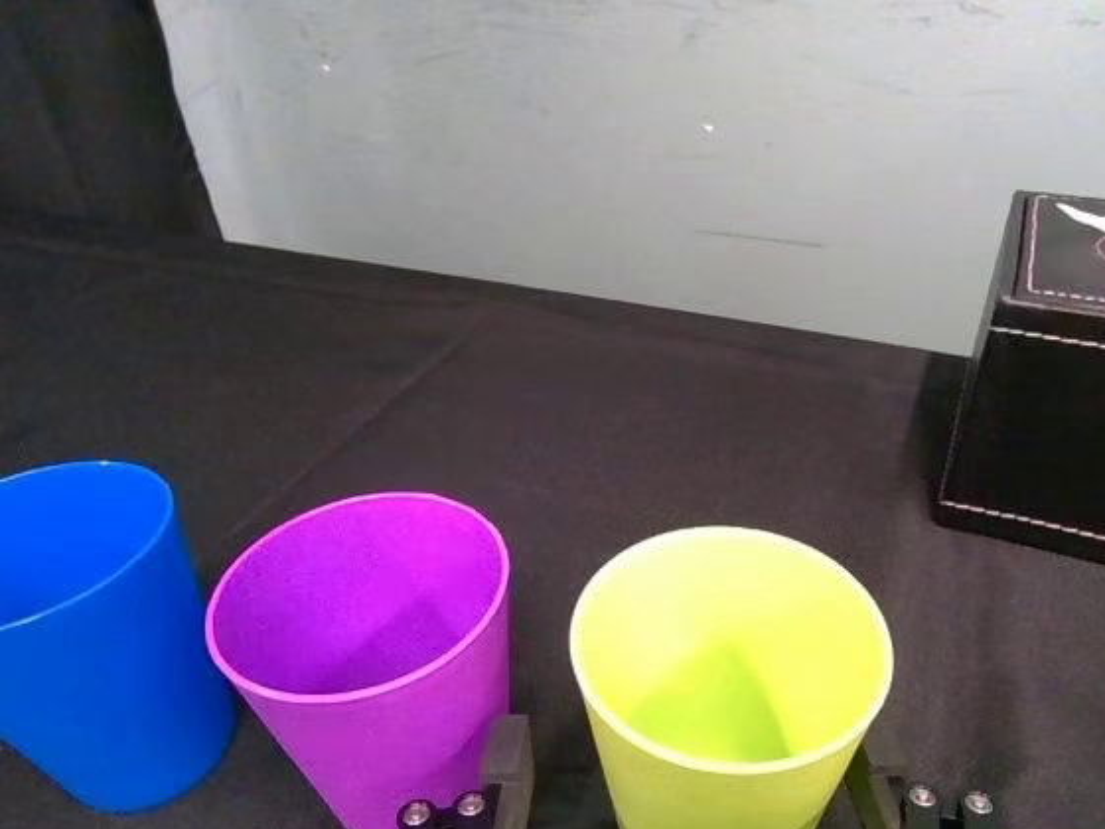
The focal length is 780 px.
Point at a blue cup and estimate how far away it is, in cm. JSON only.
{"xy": [115, 701], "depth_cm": 18.4}
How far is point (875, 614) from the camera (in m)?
0.159
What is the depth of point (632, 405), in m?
0.381
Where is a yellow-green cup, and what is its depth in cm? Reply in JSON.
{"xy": [735, 662], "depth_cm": 19.6}
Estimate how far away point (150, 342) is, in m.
0.442
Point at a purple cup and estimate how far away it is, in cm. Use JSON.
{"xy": [358, 626], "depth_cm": 20.7}
